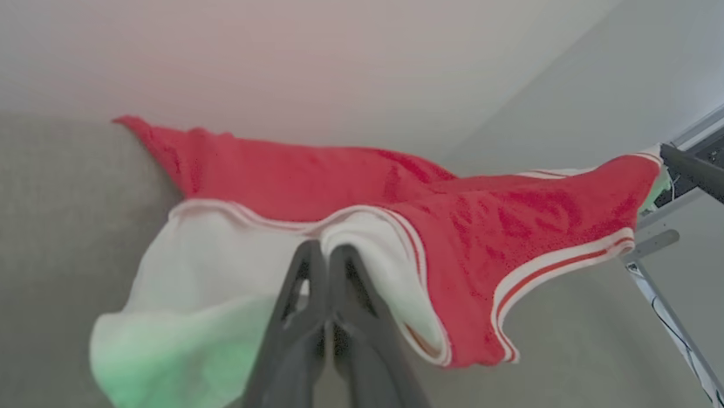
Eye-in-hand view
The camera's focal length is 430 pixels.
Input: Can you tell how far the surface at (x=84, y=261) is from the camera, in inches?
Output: 8.4 inches.
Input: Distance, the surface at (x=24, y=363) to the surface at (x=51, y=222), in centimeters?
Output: Somewhere around 7.5 centimeters.
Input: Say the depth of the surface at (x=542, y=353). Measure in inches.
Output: Depth: 15.7 inches.
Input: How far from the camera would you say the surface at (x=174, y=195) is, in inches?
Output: 10.7 inches, roughly.
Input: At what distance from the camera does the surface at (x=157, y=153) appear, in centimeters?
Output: Around 27.7 centimeters.
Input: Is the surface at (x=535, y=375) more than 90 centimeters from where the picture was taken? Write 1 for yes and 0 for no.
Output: 0
